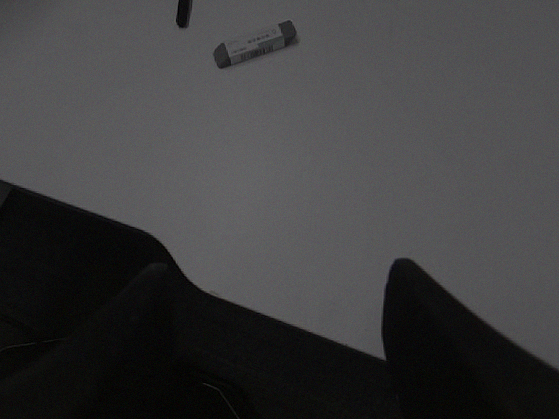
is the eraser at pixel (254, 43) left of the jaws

Yes.

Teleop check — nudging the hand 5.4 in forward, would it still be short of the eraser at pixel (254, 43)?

Yes.

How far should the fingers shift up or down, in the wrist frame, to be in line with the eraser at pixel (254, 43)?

0.8 in up.

